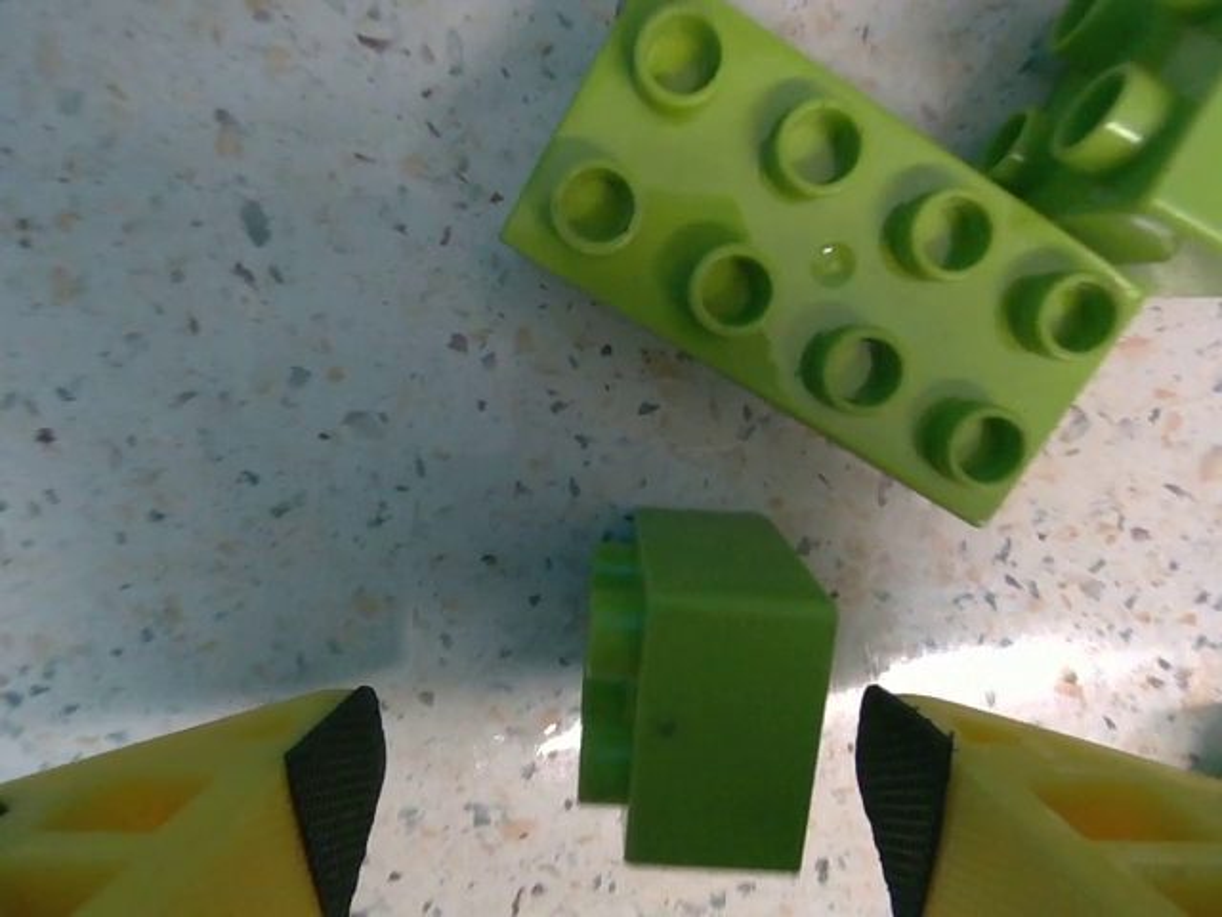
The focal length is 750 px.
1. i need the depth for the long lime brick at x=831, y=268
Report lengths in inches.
It's 3.0 in away.
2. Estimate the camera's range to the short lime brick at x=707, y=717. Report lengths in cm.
Maybe 7.5 cm.
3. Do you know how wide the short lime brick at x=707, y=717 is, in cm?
Around 2.6 cm across.
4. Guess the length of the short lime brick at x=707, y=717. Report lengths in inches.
around 1.6 in
